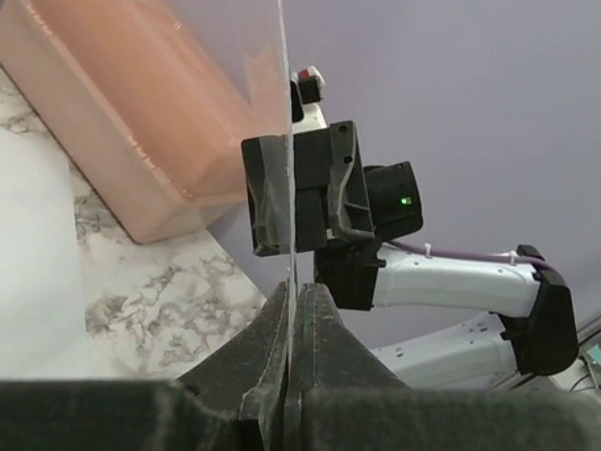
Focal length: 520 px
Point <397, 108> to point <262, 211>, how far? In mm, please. Approximately 526 mm.
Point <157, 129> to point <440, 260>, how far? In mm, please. Approximately 406 mm.
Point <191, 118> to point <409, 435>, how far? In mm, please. Approximately 686 mm.
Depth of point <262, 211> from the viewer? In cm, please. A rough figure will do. I'd say 38 cm.
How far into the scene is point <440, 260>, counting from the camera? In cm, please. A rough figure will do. Point <440, 260> sits about 55 cm away.
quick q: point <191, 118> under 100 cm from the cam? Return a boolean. True
